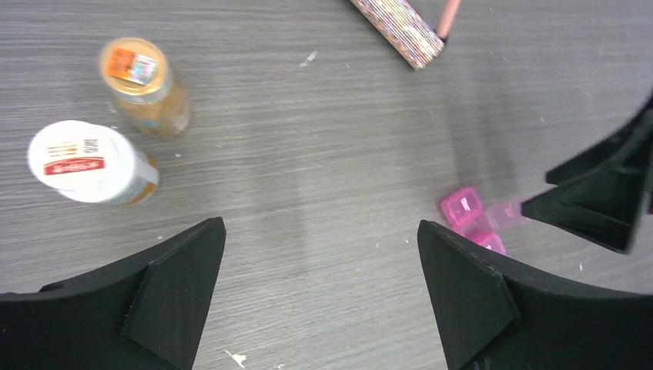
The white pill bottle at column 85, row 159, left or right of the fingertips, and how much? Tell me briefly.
Roughly 13.0 cm to the left.
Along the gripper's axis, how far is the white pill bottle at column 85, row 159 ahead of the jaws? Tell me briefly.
4.6 cm forward.
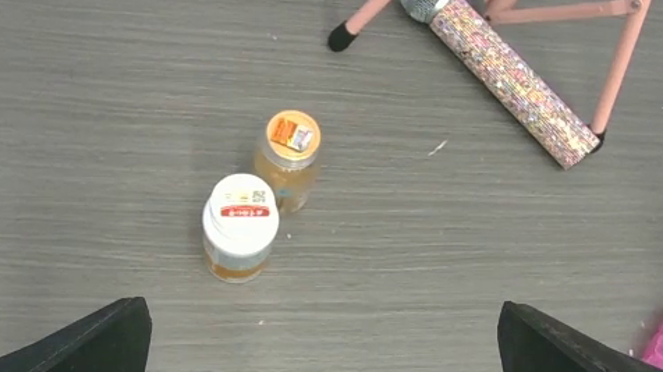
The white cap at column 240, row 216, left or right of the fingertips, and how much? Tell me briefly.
Roughly 5.3 cm to the left.
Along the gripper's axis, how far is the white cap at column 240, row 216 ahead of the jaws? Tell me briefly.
16.3 cm forward.
